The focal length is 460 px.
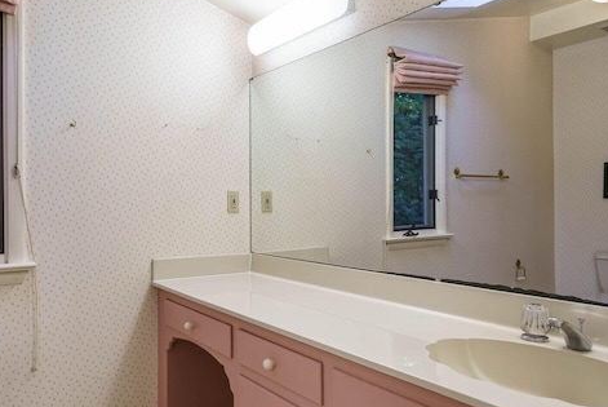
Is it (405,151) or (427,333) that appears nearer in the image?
(427,333)

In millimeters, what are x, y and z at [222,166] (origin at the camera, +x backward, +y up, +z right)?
(-2243, 184, -403)

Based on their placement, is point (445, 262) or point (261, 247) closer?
point (445, 262)

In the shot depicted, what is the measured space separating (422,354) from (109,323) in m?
1.37

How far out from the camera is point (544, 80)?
1357 millimetres

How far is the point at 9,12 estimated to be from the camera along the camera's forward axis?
5.24ft

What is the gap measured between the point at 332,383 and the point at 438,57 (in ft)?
3.56

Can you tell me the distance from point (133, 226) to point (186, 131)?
502 millimetres

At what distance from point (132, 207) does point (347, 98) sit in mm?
1025

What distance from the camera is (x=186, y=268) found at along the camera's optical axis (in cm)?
211

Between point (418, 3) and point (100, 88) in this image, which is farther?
point (100, 88)

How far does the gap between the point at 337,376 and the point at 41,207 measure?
1.30m

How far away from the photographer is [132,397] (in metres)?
1.97

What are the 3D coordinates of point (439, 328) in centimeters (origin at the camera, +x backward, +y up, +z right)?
(-134, -35, 37)

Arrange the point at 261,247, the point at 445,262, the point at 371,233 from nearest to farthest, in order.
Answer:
the point at 445,262
the point at 371,233
the point at 261,247

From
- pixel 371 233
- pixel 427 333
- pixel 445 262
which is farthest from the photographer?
pixel 371 233

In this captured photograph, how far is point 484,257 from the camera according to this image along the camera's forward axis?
145cm

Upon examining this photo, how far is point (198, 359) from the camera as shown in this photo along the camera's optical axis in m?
2.06

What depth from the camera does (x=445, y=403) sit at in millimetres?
916

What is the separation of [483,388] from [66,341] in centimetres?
158

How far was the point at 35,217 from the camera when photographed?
1.69 m

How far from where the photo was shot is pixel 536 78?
54.1 inches

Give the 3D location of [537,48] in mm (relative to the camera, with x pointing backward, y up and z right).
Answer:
(-1362, 436, 652)
